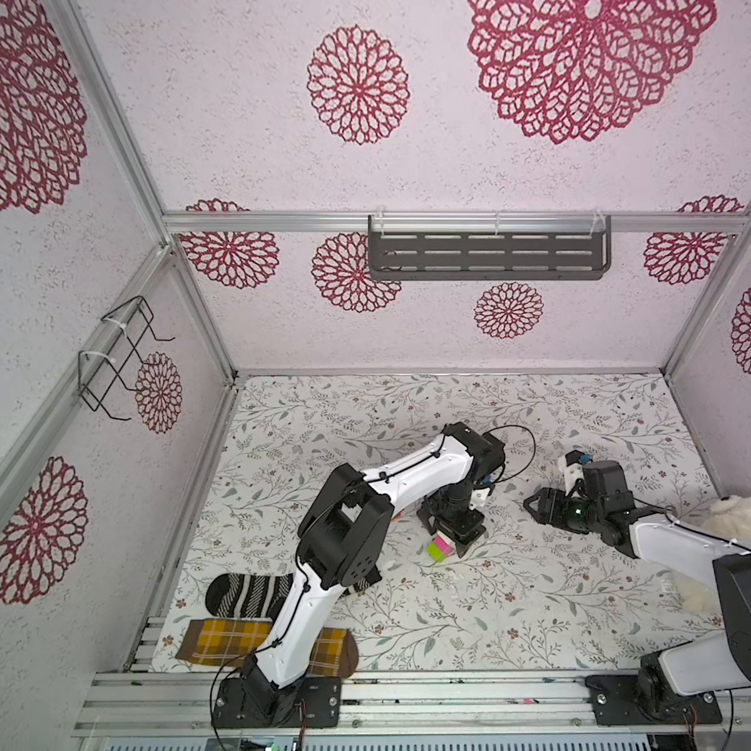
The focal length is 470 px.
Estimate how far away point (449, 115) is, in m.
0.81
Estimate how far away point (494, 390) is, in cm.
120.6
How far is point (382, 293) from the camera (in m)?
1.11
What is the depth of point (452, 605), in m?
0.86
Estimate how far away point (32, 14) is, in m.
0.66
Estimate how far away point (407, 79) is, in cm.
77.4
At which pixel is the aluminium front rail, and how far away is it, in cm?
(169, 705), 76.8 cm
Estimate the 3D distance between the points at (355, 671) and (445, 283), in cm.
81.9
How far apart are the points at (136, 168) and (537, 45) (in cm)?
72.7
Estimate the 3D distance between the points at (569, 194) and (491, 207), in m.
0.15
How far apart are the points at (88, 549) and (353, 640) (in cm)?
46.8
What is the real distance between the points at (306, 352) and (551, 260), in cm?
65.6
